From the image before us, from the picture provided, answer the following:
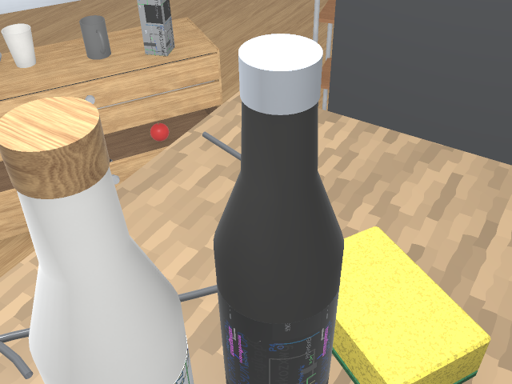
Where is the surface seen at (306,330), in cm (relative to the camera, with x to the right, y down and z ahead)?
(2.3, 6.3, 25.6)

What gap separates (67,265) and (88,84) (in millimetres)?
1501

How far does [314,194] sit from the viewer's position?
0.743ft

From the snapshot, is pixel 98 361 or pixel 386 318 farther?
pixel 386 318

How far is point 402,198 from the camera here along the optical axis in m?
0.491

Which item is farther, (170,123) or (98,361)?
(170,123)

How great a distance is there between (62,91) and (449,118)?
1.124m

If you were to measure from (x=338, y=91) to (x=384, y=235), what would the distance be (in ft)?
1.776

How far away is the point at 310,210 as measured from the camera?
0.226 metres

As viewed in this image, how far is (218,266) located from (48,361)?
0.267ft

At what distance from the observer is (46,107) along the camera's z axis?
0.171 m

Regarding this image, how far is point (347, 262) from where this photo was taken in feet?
1.245

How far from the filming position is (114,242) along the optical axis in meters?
0.186

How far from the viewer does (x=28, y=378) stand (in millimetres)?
359

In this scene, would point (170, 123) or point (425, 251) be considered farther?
point (170, 123)

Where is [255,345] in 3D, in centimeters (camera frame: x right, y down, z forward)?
(0.0, 7.2, 26.2)

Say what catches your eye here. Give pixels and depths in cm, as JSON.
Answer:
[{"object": "sponge", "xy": [400, 320], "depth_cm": 34.1}]

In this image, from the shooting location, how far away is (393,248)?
0.389 meters
